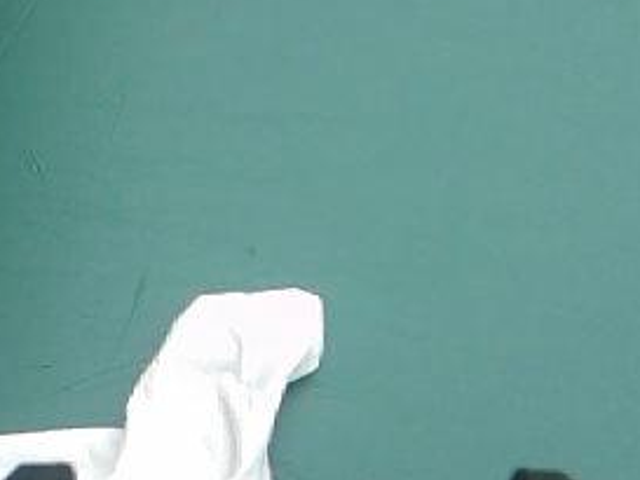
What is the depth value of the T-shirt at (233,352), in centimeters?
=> 35.2 cm
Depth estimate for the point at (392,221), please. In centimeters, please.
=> 37.2 cm
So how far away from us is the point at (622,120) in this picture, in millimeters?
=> 387 mm
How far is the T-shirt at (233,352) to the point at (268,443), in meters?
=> 0.030 m
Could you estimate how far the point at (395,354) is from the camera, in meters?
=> 0.360 m
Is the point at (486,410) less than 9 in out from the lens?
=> No
